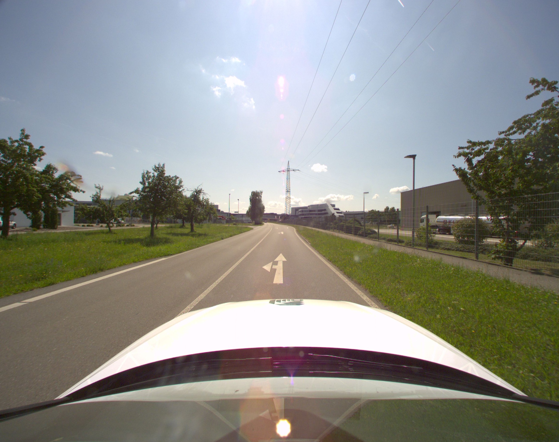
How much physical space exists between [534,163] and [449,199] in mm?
42214

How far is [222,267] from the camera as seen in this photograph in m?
7.01

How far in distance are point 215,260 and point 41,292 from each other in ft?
15.1

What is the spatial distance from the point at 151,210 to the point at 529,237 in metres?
19.4

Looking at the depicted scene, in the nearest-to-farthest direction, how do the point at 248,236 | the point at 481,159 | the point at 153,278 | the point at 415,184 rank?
the point at 153,278 → the point at 481,159 → the point at 415,184 → the point at 248,236

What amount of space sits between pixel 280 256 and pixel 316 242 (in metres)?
4.59

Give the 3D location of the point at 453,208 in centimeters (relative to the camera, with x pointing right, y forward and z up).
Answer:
(690, 848, 44)

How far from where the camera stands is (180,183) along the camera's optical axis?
16237mm

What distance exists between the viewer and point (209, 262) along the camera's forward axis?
807 cm

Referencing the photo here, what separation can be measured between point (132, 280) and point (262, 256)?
15.9 feet

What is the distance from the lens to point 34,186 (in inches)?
499

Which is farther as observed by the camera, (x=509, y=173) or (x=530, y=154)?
(x=509, y=173)

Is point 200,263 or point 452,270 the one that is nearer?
point 452,270

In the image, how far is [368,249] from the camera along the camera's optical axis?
9.73 m

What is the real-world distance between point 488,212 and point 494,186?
184cm

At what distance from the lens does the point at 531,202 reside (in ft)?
19.5

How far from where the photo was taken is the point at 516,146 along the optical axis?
23.9 feet

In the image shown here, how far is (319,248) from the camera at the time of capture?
35.5 feet

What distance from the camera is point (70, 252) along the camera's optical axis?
9.29 metres

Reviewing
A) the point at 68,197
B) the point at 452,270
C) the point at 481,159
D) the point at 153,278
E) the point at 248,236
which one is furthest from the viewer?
the point at 248,236

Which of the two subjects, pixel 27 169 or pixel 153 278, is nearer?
pixel 153 278

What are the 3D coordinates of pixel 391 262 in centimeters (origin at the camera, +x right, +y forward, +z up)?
(341, 661, -135)

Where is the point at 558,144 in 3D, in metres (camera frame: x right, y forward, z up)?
(9.37, 7.11, 2.51)
